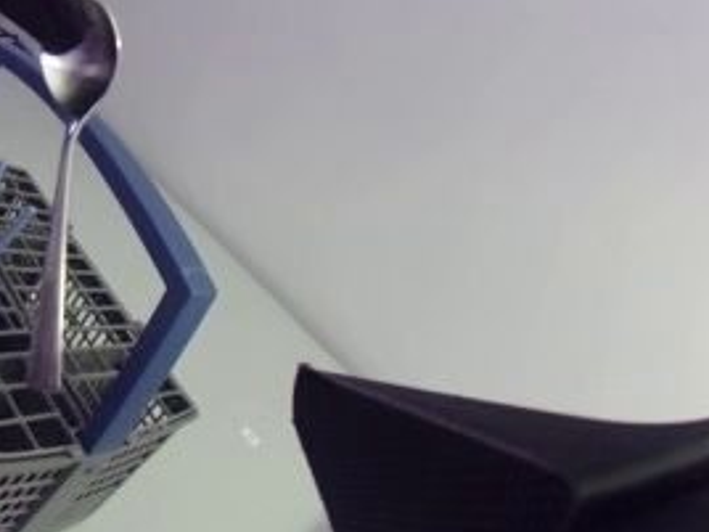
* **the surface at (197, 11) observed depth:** 81 centimeters.
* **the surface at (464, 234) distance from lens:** 74 centimeters.
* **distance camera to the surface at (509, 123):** 71 centimeters.
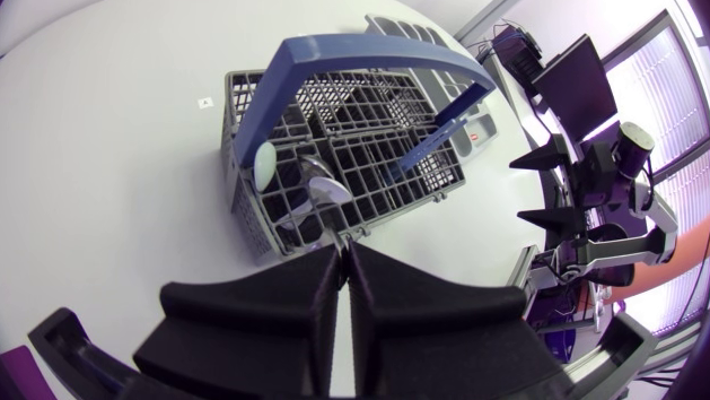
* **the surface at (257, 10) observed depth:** 36 centimeters.
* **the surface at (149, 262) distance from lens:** 19 centimeters.
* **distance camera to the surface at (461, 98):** 23 centimeters.
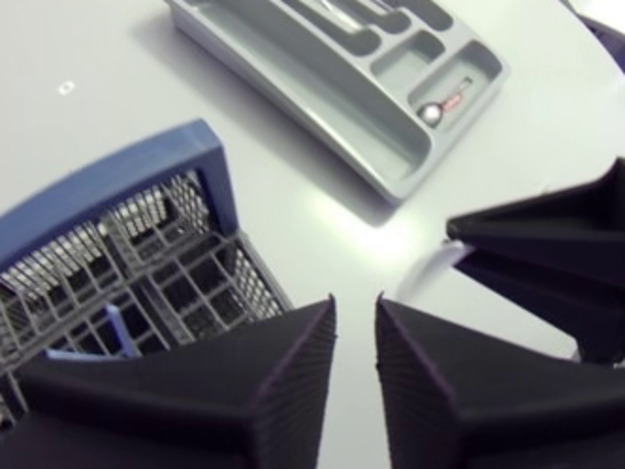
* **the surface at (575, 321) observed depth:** 14 centimeters.
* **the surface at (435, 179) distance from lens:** 42 centimeters.
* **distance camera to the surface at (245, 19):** 45 centimeters.
